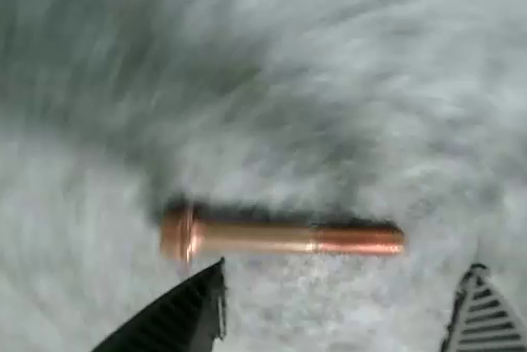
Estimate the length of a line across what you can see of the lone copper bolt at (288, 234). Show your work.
True span ≈ 7.7 cm
Endpoints: (162, 234), (402, 234)
Span in the image = 402 − 162 = 240 px
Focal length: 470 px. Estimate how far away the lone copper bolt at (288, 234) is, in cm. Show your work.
Depth = focal length × true span ÷ span in the image = 470 × 7.7 ÷ 240 = 15.1 cm
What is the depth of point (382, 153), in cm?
14.7
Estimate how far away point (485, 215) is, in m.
0.154
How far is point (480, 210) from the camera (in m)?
0.153
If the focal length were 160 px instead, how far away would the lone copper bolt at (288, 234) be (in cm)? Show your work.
Depth = focal length × true span ÷ span in the image = 160 × 7.7 ÷ 240 = 5.1 cm
